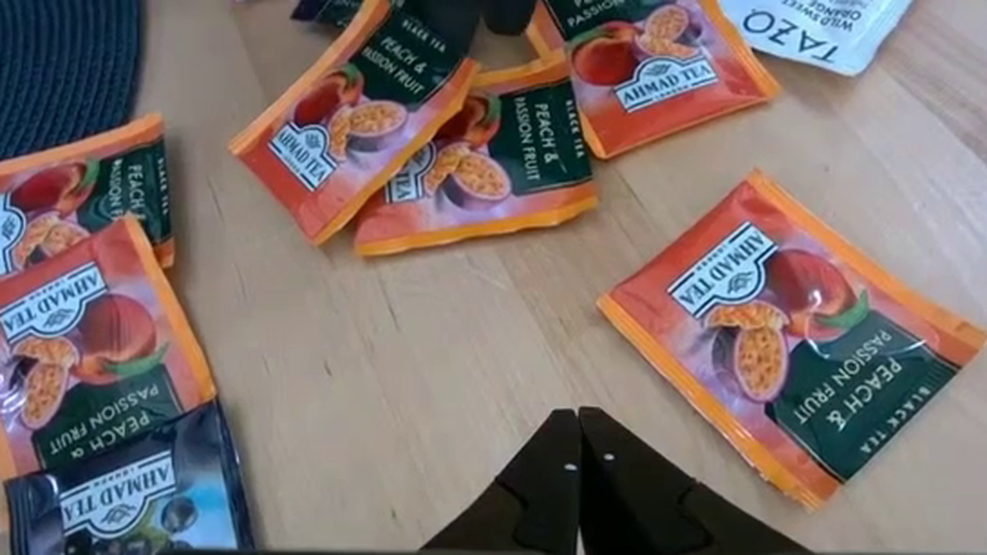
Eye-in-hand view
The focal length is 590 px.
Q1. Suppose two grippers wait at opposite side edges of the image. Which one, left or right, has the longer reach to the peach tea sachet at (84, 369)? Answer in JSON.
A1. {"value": "right"}

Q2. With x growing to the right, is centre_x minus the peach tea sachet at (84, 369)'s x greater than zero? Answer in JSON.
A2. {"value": "yes"}

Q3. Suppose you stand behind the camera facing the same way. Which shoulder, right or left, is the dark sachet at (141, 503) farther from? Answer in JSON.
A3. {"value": "right"}

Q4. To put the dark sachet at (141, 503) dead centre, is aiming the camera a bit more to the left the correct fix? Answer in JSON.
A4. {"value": "yes"}

